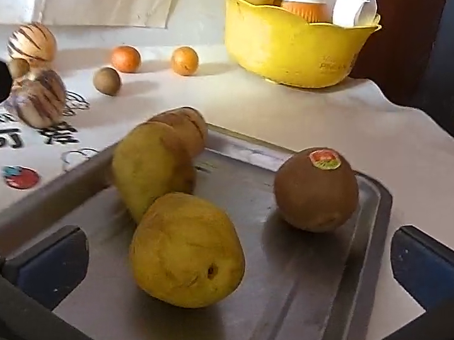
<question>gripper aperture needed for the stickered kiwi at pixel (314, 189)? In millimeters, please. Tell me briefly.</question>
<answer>The estimated width of the stickered kiwi at pixel (314, 189) is 54 millimeters.</answer>
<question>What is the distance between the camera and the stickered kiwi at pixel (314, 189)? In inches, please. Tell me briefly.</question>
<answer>From the lens, the stickered kiwi at pixel (314, 189) is about 11.4 inches away.</answer>
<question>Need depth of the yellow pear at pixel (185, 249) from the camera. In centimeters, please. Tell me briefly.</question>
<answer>The z-distance from the camera to the yellow pear at pixel (185, 249) is 20.4 centimeters.</answer>
